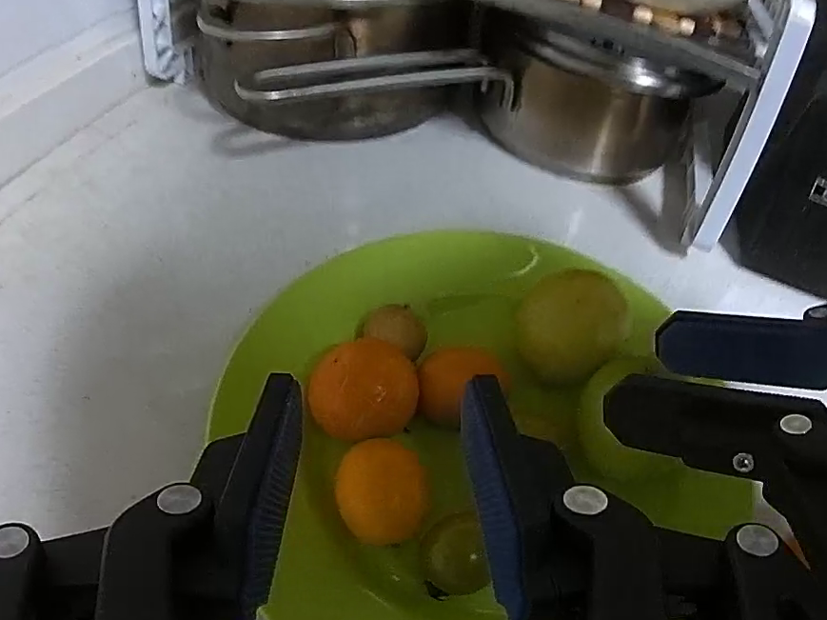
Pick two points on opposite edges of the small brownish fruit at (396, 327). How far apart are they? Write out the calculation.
Real span: about 2.6 cm
Opposite edges: (367, 315), (426, 339)
Span in pixels = sqrt((426 - 367)^2 + (339 - 315)^2) = 64 px
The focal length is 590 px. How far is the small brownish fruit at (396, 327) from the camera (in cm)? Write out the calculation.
Depth = focal length * real span / span in pixels = 590 * 2.6 / 64 = 24.0 cm
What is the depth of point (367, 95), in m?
0.347
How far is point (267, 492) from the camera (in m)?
0.084
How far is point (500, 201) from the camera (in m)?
0.343
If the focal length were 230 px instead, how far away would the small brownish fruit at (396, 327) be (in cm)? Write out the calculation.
Depth = focal length * real span / span in pixels = 230 * 2.6 / 64 = 9.3 cm
